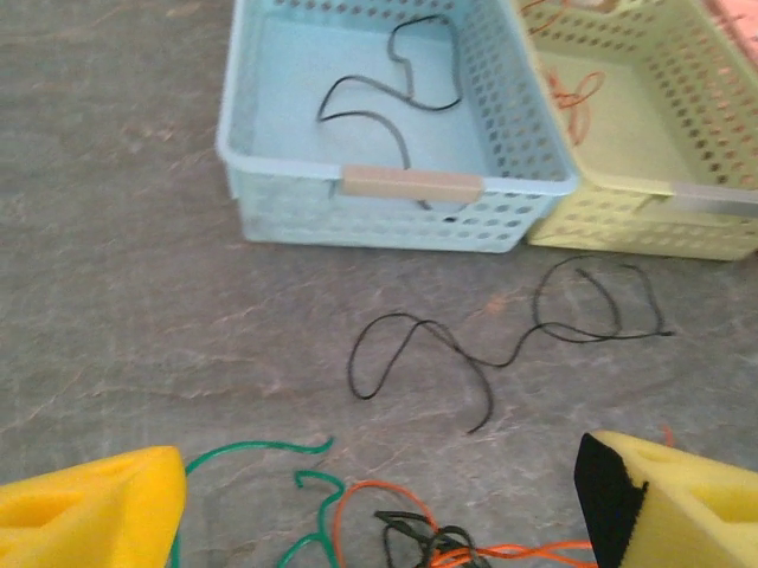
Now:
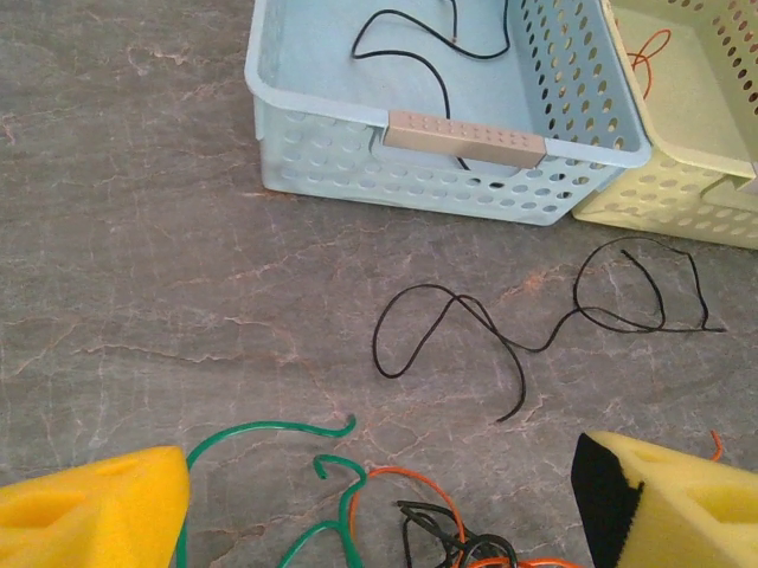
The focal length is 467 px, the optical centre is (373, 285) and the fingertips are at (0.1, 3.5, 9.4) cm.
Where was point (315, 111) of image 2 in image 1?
[278, 172]
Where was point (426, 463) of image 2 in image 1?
[403, 476]
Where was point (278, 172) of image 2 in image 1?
[256, 225]
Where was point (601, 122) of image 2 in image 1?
[538, 157]
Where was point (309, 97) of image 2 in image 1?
[272, 160]
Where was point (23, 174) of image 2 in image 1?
[32, 245]
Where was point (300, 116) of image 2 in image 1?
[266, 177]
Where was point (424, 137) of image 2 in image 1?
[375, 185]
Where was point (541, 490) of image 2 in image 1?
[513, 494]
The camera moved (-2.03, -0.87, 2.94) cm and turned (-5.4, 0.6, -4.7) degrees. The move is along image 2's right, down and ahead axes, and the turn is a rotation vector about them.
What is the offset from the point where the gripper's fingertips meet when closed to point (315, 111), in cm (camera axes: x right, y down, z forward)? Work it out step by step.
In image 1: (278, 172)
Lens distortion: small
With the camera's turn undone = (278, 172) rotated by (5.4, -0.6, 4.7) degrees = (282, 116)
Shift in x = 282 - 315 = -33 px
Pixels from centre = 282 - 373 = -91 px
Depth = (focal length * move right - pixels from centre * move ahead) / shift = (467 * (-2.03) - (-91) * 2.94) / (-33) = (-948.01 - (-267.54)) / (-33) = -680.47 / (-33) = 20.6 cm
Right of the camera = (x - centre x) * depth / focal length = (315 - 373) * 20.6 / 467 = -2.6 cm
Down from the camera = (y - centre y) * depth / focal length = (111 - 285) * 20.6 / 467 = -7.7 cm
From the fingertips = (right, down, depth) - fingertips = (-2.6, -7.7, 20.6) - (0.1, 3.5, 9.4) = (-2.7, -11.2, 11.2) cm
Is that point where the fingertips would close? no
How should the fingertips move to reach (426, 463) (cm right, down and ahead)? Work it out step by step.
In image 1: (403, 476)
Lens distortion: small
With the camera's turn undone = (403, 476) rotated by (5.4, -0.6, 4.7) degrees = (384, 428)
Shift in x = 384 - 426 = -42 px
Pixels from centre = 384 - 373 = 11 px
Depth = (focal length * move right - pixels from centre * move ahead) / shift = (467 * (-2.03) - 11 * 2.94) / (-42) = (-948.01 - 32.34) / (-42) = -980.35 / (-42) = 23.3 cm
Right of the camera = (x - centre x) * depth / focal length = (426 - 373) * 23.3 / 467 = 2.6 cm
Down from the camera = (y - centre y) * depth / focal length = (463 - 285) * 23.3 / 467 = 8.9 cm
From the fingertips = (right, down, depth) - fingertips = (2.6, 8.9, 23.3) - (0.1, 3.5, 9.4) = (2.5, 5.4, 13.9) cm
Is that point where the fingertips would close? no
